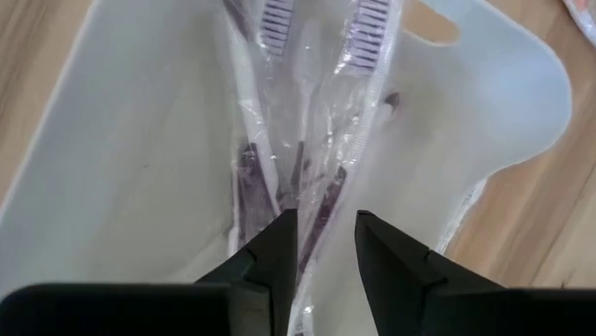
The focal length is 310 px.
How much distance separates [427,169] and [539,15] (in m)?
0.111

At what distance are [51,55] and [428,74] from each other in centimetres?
19.2

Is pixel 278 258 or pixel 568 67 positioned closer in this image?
pixel 278 258

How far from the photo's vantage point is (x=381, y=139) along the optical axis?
173 millimetres

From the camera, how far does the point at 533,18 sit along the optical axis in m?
0.178

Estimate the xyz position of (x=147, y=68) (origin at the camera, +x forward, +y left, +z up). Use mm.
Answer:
(150, 74, 49)

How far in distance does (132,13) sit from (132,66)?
0.025 meters

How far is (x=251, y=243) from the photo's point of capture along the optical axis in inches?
3.03

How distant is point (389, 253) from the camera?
73mm

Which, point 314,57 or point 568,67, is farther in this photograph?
point 568,67

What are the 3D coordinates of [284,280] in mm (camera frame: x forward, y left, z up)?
(74, 3, -27)

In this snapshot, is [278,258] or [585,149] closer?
[278,258]

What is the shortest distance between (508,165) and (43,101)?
257 mm

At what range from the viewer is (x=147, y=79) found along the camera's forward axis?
0.151m

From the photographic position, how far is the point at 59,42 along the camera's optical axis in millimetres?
143

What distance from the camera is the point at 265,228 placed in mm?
86

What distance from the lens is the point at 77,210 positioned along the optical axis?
0.153m

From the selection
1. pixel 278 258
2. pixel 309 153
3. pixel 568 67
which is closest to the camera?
pixel 278 258

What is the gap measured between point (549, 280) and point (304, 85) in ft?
0.693

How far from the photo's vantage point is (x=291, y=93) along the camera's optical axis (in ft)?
0.472

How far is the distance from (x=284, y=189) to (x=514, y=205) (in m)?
0.153

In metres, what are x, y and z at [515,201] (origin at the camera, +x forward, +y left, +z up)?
(0.192, -0.138, -0.021)

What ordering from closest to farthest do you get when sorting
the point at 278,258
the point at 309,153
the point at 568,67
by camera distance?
the point at 278,258 → the point at 309,153 → the point at 568,67
